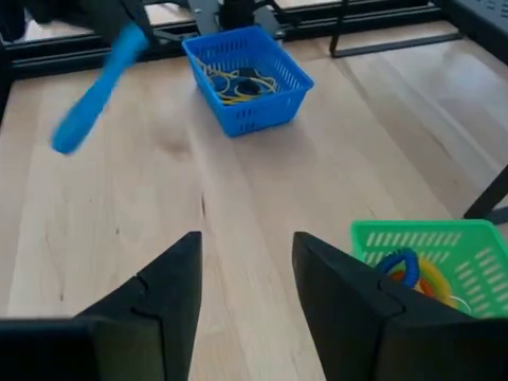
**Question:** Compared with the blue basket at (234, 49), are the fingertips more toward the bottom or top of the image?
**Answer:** bottom

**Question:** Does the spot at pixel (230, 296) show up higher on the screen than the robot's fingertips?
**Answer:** no

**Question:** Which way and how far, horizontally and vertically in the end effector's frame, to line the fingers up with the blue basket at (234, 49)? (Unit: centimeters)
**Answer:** right: 0.9 centimetres, up: 6.9 centimetres

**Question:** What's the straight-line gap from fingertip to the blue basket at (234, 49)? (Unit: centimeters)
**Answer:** 43.1 centimetres

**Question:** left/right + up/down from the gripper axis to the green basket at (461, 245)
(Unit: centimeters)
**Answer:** right: 18.9 centimetres, down: 8.7 centimetres

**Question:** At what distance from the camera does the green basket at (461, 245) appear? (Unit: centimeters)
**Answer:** 28.2 centimetres

